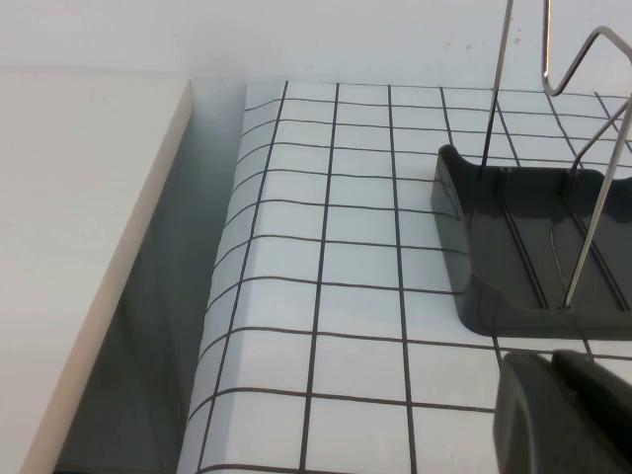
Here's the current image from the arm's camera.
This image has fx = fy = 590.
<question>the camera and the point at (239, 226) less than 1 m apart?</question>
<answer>Yes.</answer>
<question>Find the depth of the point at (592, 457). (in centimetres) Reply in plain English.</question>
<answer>The camera is separated from the point at (592, 457) by 7.5 cm.</answer>
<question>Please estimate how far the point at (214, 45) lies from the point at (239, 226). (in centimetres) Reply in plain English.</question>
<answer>Taking depth into account, the point at (214, 45) and the point at (239, 226) are 22.7 cm apart.</answer>
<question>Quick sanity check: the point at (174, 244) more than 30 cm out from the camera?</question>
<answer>Yes.</answer>
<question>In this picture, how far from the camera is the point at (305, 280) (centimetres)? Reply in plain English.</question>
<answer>The distance between the lens and the point at (305, 280) is 38.0 cm.</answer>
